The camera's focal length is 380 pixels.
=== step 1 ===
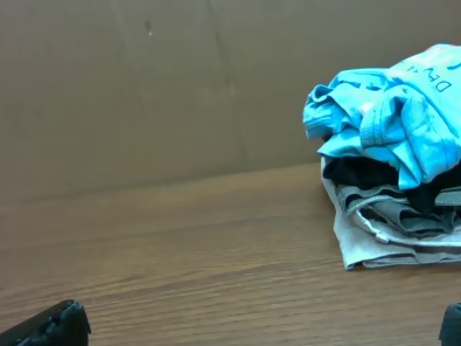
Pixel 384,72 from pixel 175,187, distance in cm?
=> 38.7
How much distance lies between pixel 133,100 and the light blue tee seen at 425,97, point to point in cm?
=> 45.5
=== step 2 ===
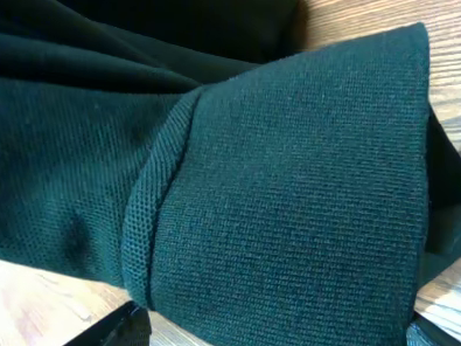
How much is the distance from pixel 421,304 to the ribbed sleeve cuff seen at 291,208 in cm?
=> 16.9
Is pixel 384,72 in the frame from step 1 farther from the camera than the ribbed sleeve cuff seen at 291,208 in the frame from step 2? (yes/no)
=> yes
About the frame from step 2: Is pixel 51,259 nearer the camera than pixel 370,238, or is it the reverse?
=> pixel 370,238
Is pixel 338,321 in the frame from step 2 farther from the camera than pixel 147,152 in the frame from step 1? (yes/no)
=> no
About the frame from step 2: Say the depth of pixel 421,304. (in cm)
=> 20.8
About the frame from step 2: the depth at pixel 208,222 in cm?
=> 9.1
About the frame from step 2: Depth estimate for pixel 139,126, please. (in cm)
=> 11.2
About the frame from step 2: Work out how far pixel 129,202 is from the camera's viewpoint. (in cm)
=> 10.0
